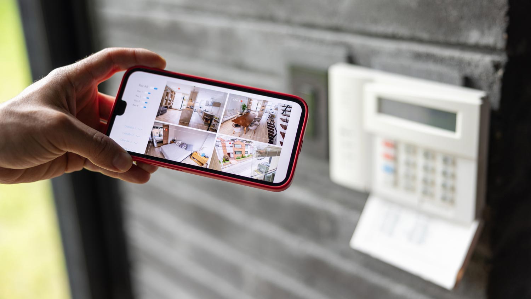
[INFO] camera-to-security alarm keypad at (411, 167) distance: 54.9 centimeters
[INFO] range to the smartphone: 50.8 centimeters
[INFO] range delta the spot at (245, 11) minus the spot at (467, 176): 14.7 centimeters
[INFO] the spot at (445, 5) vs the spot at (331, 188) nearer: the spot at (445, 5)
